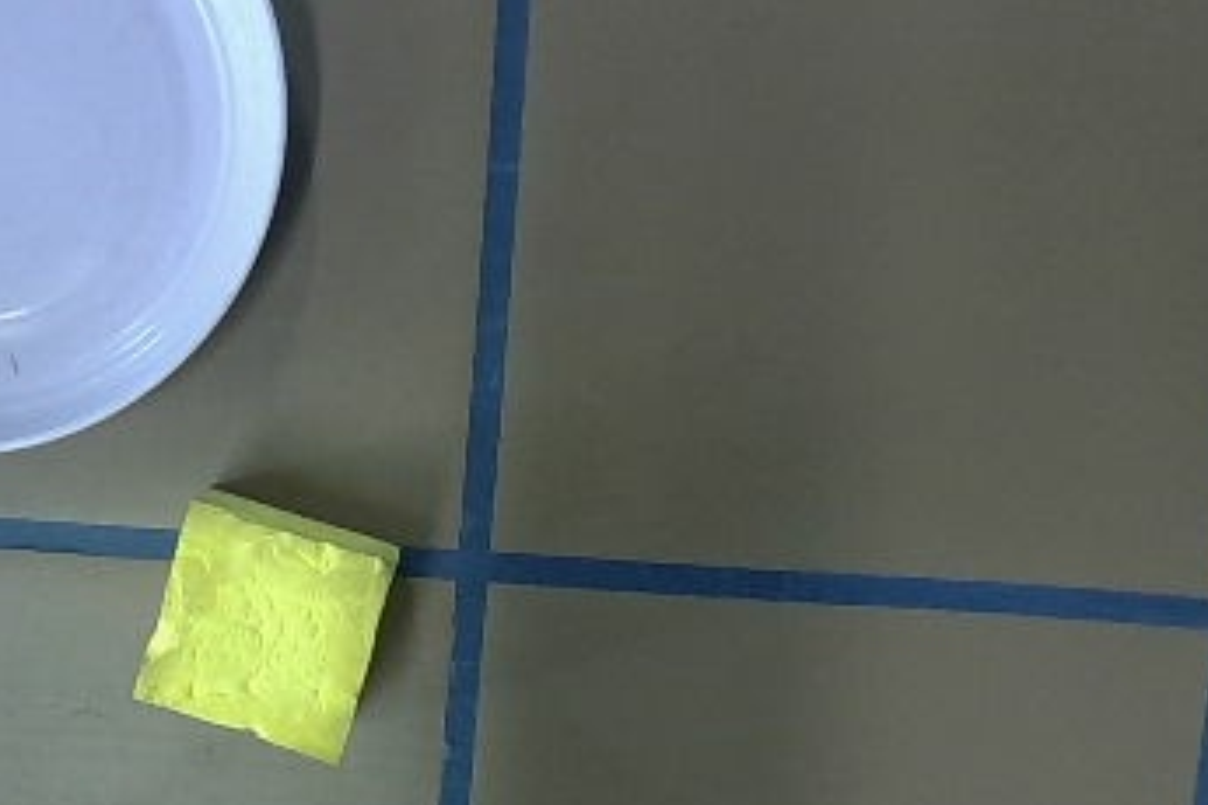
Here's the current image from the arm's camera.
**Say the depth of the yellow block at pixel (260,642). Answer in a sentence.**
From the lens, the yellow block at pixel (260,642) is about 44.8 cm away.

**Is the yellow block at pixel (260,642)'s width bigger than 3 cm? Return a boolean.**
True

